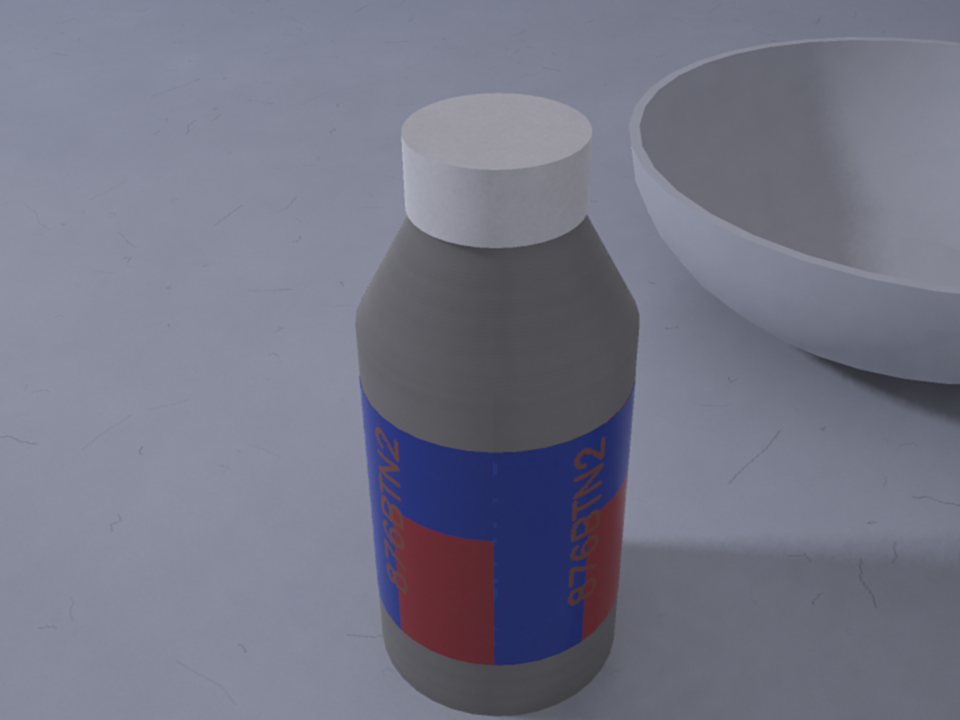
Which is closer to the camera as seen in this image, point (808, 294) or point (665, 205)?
point (808, 294)

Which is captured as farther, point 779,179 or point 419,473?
point 779,179

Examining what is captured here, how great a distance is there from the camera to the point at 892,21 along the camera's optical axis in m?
0.561

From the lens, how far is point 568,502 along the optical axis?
7.60 inches

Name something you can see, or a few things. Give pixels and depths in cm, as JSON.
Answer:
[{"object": "bottle", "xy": [497, 409], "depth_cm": 17.8}]

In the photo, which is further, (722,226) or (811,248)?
(811,248)

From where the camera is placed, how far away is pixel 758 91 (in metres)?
0.383

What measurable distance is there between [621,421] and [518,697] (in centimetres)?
6.2

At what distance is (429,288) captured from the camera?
0.585 feet

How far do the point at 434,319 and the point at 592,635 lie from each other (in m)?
0.078

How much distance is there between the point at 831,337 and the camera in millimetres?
275

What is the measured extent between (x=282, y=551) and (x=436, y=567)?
0.069 metres

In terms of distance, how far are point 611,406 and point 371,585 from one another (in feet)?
0.287

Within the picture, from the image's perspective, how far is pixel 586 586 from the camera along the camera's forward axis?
0.209 meters

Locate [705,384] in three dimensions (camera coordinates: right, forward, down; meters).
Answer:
(0.062, 0.311, 0.007)

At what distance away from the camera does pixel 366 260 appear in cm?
37.0

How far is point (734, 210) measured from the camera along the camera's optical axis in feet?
1.212

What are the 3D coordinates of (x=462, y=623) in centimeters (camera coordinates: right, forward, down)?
(-0.3, 20.7, 4.8)
